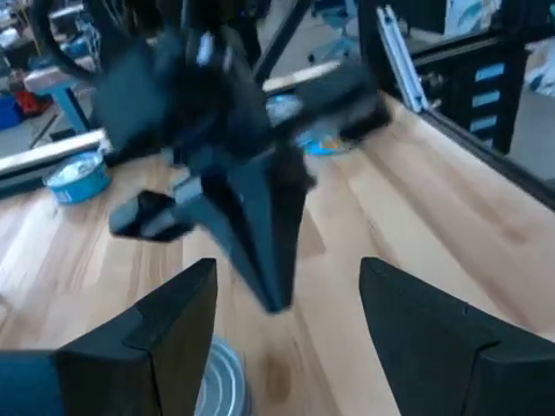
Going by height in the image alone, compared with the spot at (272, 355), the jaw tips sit higher.
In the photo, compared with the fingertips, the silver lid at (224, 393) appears lower.
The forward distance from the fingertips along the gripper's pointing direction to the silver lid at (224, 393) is 8.4 cm.
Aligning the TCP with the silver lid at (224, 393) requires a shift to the left.
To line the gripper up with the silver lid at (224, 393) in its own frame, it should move 3.2 cm to the left and 13.2 cm down.
